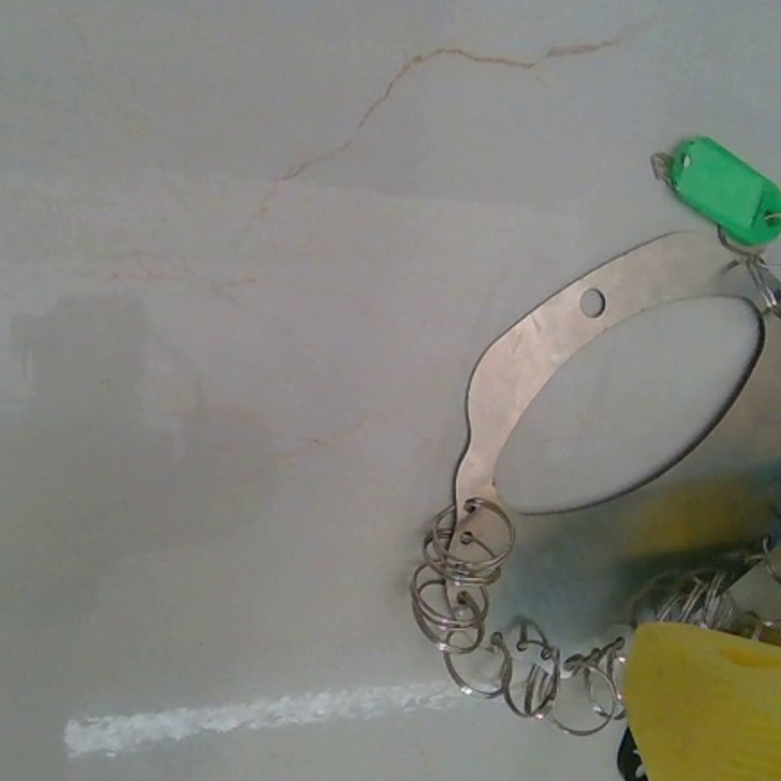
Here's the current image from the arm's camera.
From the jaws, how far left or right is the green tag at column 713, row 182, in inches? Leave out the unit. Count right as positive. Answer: 5.2
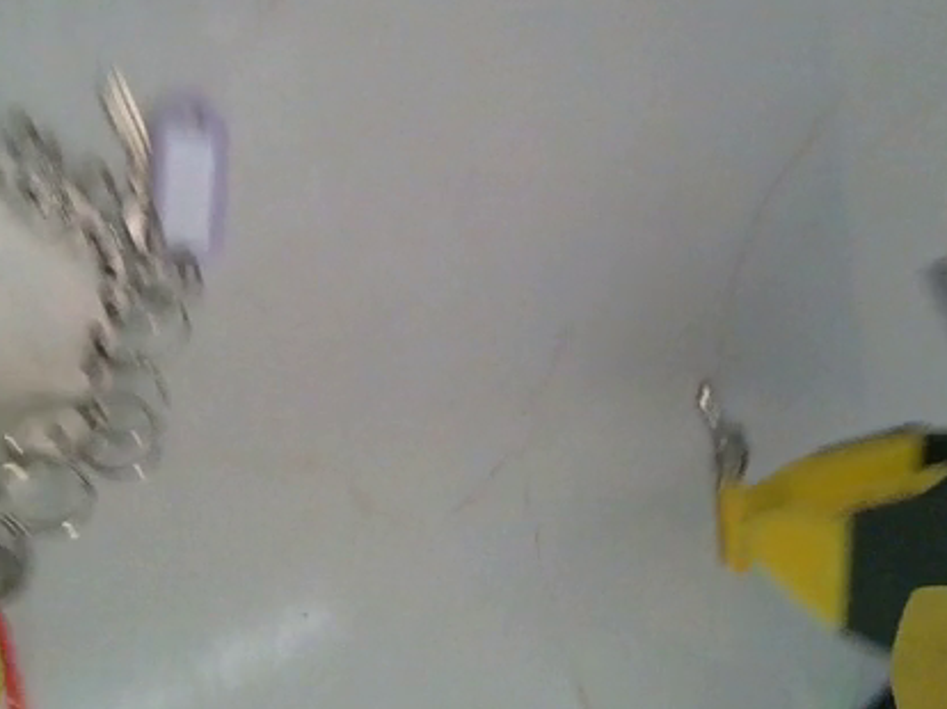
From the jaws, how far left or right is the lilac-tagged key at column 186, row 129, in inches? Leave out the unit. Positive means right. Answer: -2.8
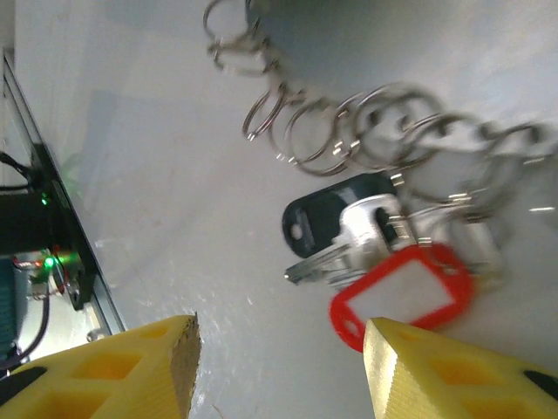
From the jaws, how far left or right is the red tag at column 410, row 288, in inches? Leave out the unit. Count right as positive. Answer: 1.4
